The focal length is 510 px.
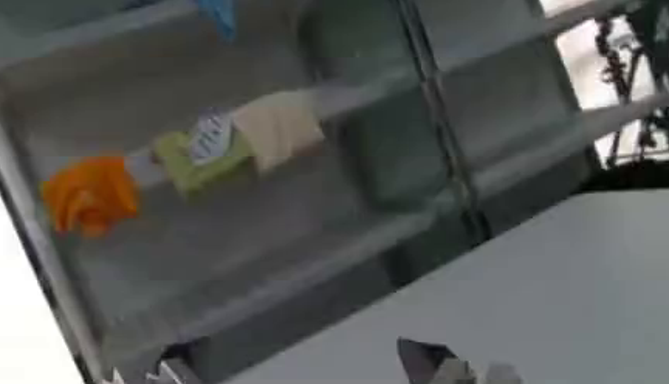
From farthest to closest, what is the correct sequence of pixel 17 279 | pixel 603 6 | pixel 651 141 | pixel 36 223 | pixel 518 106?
pixel 651 141 > pixel 518 106 > pixel 603 6 > pixel 17 279 > pixel 36 223

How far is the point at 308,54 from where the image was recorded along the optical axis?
1.626 m

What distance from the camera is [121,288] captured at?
4.501 feet

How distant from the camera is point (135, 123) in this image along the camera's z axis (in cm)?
144.2

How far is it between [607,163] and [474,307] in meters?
1.819

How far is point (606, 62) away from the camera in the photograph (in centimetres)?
216.6

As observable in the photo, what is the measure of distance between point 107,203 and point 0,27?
0.720 meters

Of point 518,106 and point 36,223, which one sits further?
point 518,106

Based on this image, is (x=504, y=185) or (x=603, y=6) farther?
(x=603, y=6)

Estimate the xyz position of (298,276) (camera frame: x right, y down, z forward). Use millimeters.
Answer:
(-89, 202, 1212)

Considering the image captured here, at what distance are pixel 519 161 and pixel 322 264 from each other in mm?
761

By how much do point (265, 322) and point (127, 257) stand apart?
45.1 centimetres

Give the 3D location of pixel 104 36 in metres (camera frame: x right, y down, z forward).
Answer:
(-0.511, -0.346, 1.101)

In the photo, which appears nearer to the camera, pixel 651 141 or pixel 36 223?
pixel 36 223

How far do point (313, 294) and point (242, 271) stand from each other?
273 millimetres

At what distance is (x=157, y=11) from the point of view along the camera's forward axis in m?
1.147

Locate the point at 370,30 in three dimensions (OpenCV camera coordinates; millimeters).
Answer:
(87, -411, 1352)

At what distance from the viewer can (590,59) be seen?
217.6cm

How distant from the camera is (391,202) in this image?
64.47 inches

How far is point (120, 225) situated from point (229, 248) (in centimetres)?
32.6

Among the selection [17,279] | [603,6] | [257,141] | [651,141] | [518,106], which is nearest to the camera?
[257,141]

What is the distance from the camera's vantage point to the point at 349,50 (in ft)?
4.756

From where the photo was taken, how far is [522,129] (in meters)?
2.008
